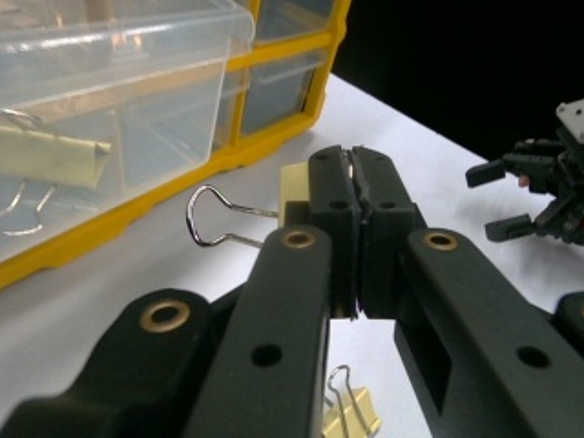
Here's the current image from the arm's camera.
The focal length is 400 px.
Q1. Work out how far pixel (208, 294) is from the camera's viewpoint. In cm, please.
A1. 29.3 centimeters

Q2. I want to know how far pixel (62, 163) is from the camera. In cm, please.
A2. 14.7 centimeters

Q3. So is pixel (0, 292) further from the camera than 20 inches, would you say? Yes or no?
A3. no

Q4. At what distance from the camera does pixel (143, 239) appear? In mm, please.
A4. 315 millimeters

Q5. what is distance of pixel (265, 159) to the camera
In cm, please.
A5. 42.6 centimeters

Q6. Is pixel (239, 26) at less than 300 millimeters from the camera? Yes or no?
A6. yes

